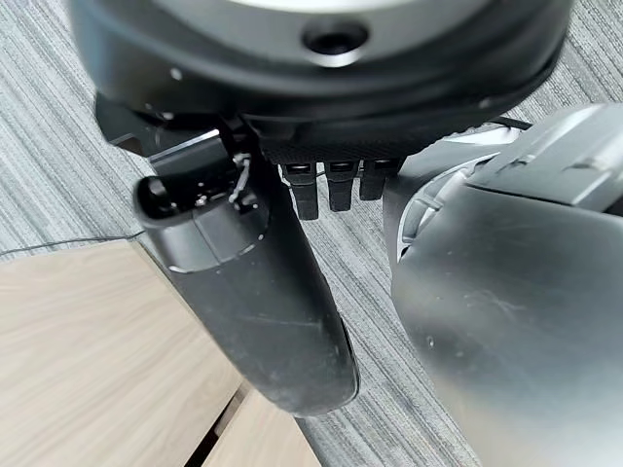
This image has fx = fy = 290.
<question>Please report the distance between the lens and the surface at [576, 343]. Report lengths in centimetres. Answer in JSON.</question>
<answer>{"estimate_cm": 6.1}</answer>
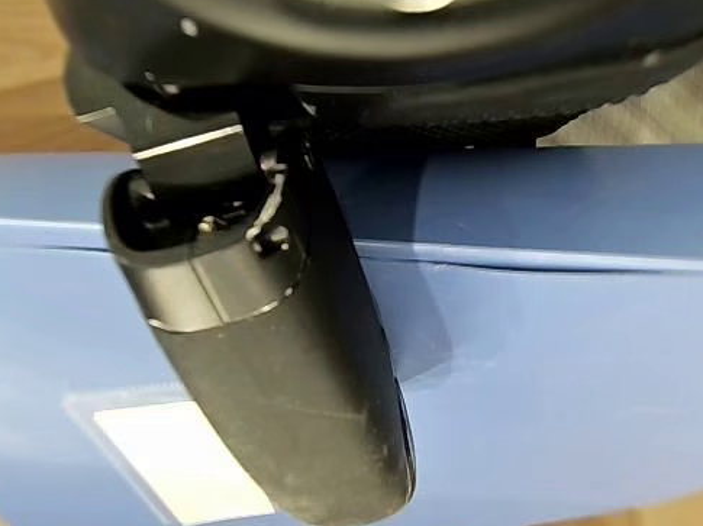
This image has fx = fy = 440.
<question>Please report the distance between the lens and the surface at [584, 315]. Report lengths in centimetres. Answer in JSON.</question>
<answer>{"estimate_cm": 9.4}</answer>
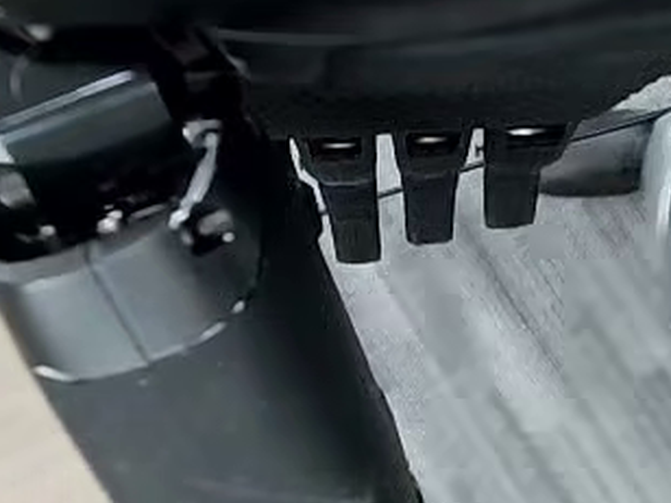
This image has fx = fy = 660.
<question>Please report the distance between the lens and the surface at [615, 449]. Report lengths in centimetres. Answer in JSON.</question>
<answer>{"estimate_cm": 54.2}</answer>
